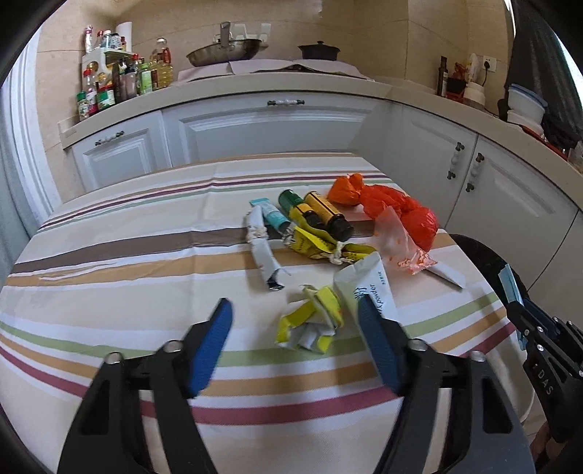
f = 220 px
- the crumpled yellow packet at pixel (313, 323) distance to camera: 14 centimetres
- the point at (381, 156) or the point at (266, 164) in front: the point at (266, 164)
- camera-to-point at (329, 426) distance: 10 centimetres
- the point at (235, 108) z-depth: 58 centimetres
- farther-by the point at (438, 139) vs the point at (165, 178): 18 centimetres
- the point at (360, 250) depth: 19 centimetres
